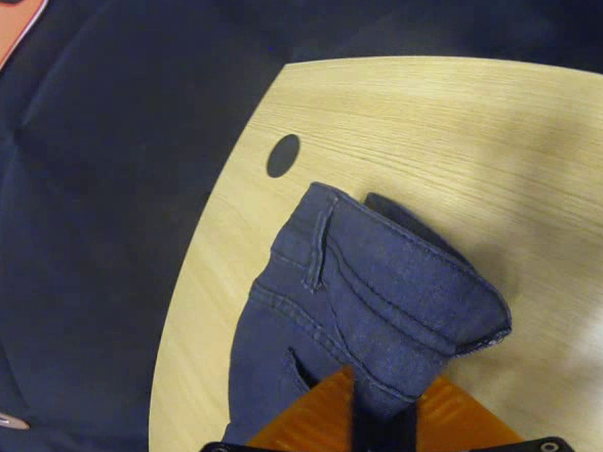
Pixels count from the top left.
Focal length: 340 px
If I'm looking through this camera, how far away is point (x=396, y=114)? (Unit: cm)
Roughly 25.7 centimeters.
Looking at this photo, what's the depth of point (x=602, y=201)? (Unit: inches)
Roughly 4.8 inches.
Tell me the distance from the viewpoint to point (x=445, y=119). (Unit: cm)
Roughly 21.7 centimeters.
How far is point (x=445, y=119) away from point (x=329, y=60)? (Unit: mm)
Roughly 234 millimeters.
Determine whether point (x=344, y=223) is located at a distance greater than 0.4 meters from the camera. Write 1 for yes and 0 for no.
0
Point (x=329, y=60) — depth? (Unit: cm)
Roughly 37.9 centimeters.
